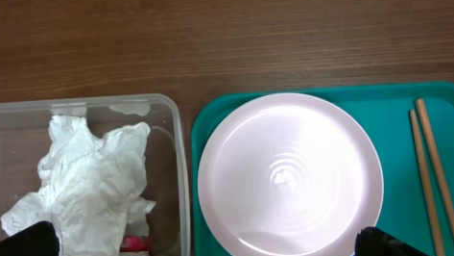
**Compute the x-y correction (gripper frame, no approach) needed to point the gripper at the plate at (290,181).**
0.089 metres to the right, 0.127 metres down.

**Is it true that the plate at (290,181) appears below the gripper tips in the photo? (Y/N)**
N.

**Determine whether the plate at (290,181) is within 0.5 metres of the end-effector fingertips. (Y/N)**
Y.

